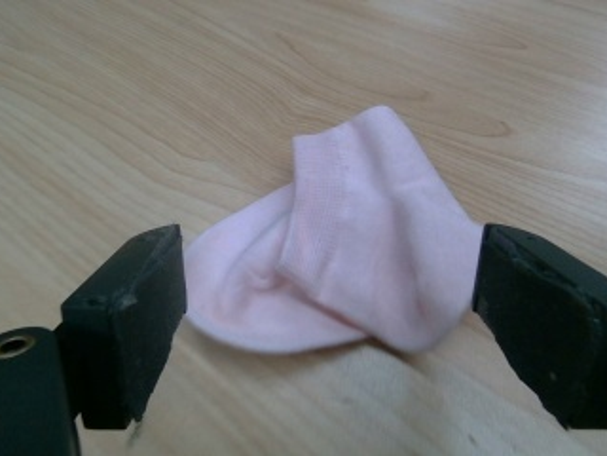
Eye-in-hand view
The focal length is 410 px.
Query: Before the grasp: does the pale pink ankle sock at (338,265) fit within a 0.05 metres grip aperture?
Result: No
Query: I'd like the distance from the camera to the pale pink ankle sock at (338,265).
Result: Around 14.4 centimetres.
